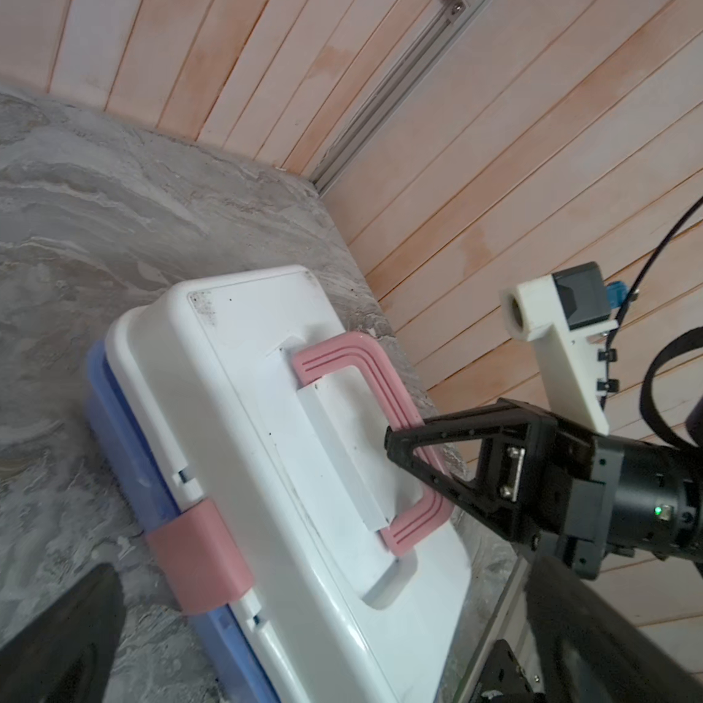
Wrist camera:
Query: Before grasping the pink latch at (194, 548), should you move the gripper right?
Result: No.
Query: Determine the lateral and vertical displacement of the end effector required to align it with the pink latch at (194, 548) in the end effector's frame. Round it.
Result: 7 cm left / 11 cm down.
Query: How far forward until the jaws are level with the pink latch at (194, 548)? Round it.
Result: 10 cm.
